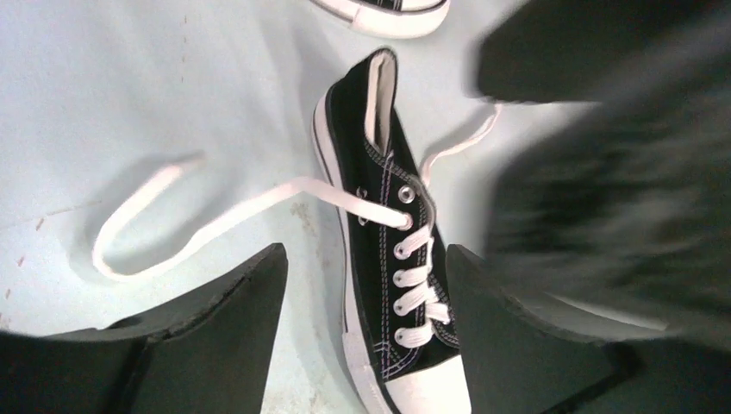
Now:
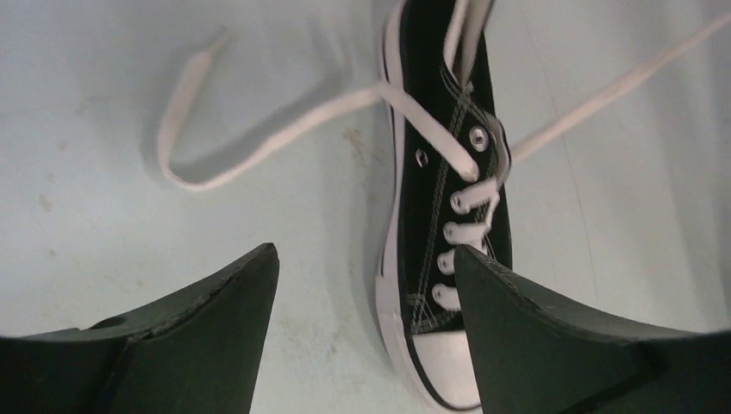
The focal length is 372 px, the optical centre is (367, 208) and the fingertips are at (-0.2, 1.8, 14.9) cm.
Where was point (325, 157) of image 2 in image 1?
[278, 233]
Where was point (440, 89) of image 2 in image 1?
[368, 160]
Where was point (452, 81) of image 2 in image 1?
[376, 153]
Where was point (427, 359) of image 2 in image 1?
[401, 401]
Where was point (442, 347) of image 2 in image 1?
[413, 387]
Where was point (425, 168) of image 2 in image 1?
[367, 227]
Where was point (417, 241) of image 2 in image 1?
[372, 293]
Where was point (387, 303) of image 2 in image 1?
[356, 356]
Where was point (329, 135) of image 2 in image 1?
[278, 213]
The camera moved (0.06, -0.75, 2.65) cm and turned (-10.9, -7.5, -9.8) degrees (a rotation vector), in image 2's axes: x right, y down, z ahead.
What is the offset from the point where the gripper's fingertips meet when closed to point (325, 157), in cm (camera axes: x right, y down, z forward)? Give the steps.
In image 1: (278, 233)
Lens distortion: small
Without the rotation = (278, 233) rotated by (10.9, 7.5, 9.8) degrees = (331, 151)
Parallax in x = 331 - 325 = 6 px, too small to triangulate
Depth ≈ 21.9 cm
Right of the camera = (x - centre x) · depth / focal length = (325 - 367) · 21.9 / 372 = -2.5 cm
Down from the camera = (y - centre y) · depth / focal length = (157 - 208) · 21.9 / 372 = -3.0 cm
From the fingertips = (right, down, depth) - fingertips = (-2.5, -3.0, 21.9) - (-0.2, 1.8, 14.9) = (-2.3, -4.8, 7.0) cm
Between the fingers? no
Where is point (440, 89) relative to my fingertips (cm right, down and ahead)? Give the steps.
In image 1: (368, 160)
Lens distortion: small
Without the rotation = (368, 160) rotated by (10.9, 7.5, 9.8) degrees = (433, 90)
Parallax in x = 433 - 440 = -7 px, too small to triangulate
Depth ≈ 19.2 cm
Right of the camera = (x - centre x) · depth / focal length = (440 - 367) · 19.2 / 372 = 3.8 cm
Down from the camera = (y - centre y) · depth / focal length = (89 - 208) · 19.2 / 372 = -6.1 cm
From the fingertips = (right, down, depth) - fingertips = (3.8, -6.1, 19.2) - (-0.2, 1.8, 14.9) = (4.0, -7.9, 4.3) cm
Between the fingers? no
